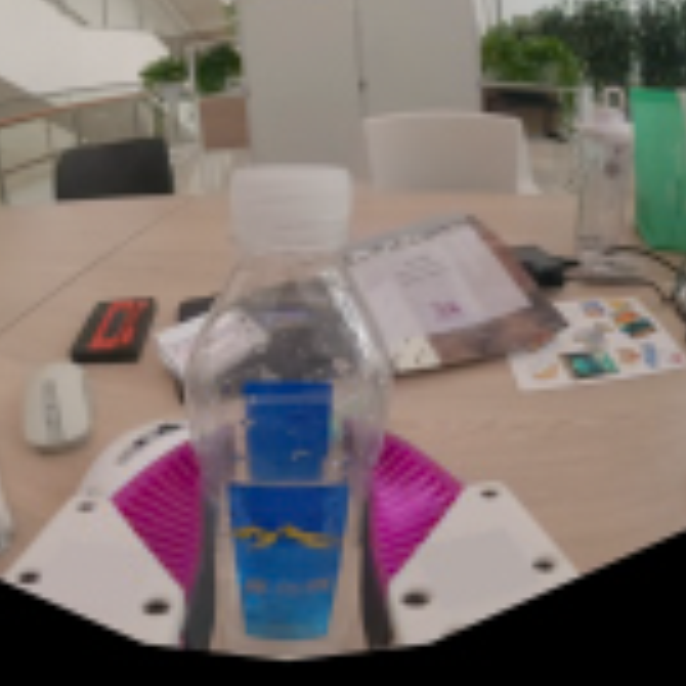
* **point [499, 125] farther than point [89, 417] by:** 57.3 centimeters.
* **point [360, 222]–point [74, 53] distance:** 402.3 centimeters.
* **point [74, 53] distance from viewpoint:** 288.7 centimeters.
* **point [355, 253] distance from point [499, 125]:** 59.4 centimeters.
* **estimated depth of point [596, 319]:** 44.6 centimeters.
* **distance to point [504, 151] minus distance to point [360, 222]:** 16.7 centimeters.
